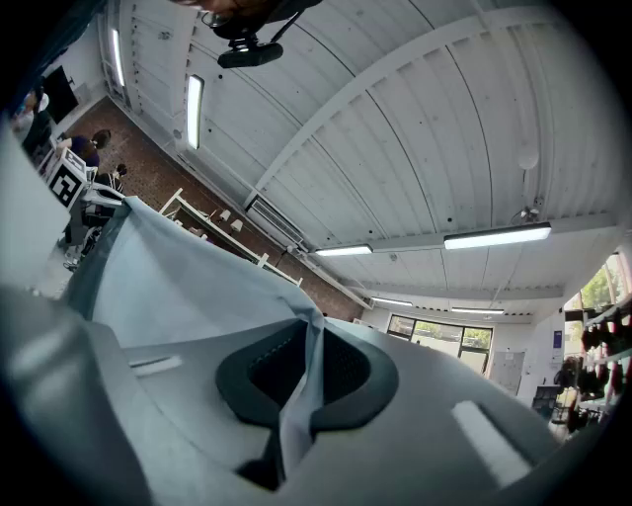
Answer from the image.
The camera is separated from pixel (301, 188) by 2.16m.
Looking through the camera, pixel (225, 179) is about 2.74m away.
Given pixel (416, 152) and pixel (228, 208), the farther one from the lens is pixel (228, 208).
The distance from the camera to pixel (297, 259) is 3.96m.
